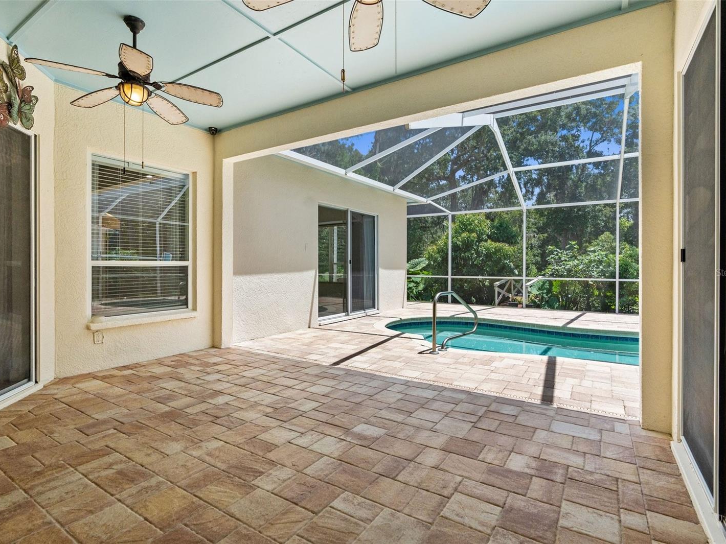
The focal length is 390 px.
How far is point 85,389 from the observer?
132 inches

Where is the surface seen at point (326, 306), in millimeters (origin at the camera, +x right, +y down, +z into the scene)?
(-665, 621, 7035)

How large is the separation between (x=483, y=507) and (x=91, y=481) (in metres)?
1.93

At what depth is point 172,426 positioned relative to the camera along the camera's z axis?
2.63 m

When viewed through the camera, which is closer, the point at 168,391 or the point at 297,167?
the point at 168,391

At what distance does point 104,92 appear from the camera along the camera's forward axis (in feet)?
9.21

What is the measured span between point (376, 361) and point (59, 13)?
3.98m

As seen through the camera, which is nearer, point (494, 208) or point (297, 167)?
point (297, 167)

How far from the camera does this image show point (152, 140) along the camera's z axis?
4.32 meters

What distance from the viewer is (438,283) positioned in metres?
11.9

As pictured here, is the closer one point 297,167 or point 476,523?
point 476,523

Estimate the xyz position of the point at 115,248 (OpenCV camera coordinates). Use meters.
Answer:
(-2.63, -0.25, 4.11)

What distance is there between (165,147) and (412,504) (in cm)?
442

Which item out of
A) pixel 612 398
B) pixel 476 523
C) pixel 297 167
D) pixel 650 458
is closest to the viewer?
pixel 476 523

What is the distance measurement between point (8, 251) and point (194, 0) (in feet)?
7.85

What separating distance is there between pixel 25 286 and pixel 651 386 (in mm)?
4808

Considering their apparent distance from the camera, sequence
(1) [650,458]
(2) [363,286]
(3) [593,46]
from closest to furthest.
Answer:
(1) [650,458]
(3) [593,46]
(2) [363,286]

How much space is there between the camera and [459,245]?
1215cm

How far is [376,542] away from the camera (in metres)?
1.56

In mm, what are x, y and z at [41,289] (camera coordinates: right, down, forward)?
(-2811, 151, 3355)

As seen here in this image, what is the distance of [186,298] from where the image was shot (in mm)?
4891

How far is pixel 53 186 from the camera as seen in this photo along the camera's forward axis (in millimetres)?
3527

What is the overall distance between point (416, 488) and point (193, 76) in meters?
3.75
